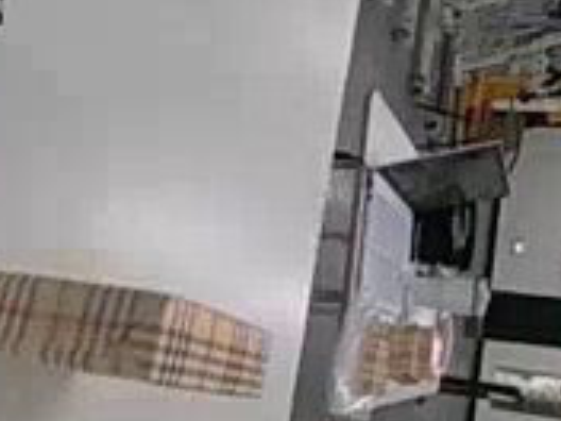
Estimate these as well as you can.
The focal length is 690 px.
<question>At what distance from the camera does the spot at [540, 154] appear? Answer in cm. A rough figure will do.</question>
<answer>1012 centimetres.</answer>
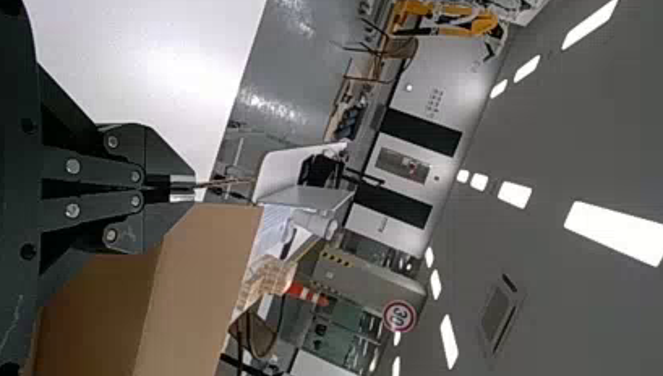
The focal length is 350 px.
<question>At what distance from the camera does the spot at [114, 292] appear? Answer in cm. A rough figure will do.</question>
<answer>24 centimetres.</answer>
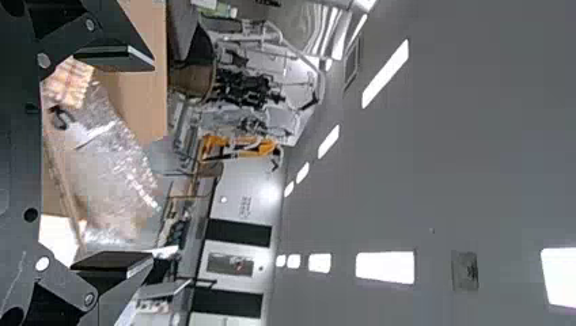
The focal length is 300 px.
<question>At what distance from the camera does the spot at [423, 69] appear? Answer in cm. A rough figure will do.</question>
<answer>307 centimetres.</answer>
